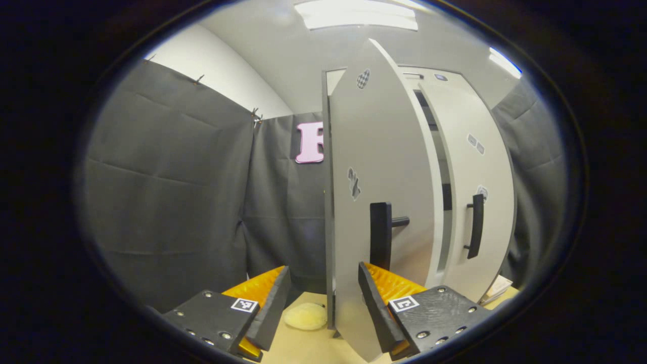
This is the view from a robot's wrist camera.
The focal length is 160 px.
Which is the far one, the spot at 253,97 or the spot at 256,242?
spot at 253,97
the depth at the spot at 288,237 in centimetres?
92.4
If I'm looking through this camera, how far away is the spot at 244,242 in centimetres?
92.3
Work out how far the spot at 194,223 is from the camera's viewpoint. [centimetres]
63.5
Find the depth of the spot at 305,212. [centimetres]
94.5
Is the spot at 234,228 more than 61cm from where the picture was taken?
Yes.
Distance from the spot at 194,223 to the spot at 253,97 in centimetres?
174.9
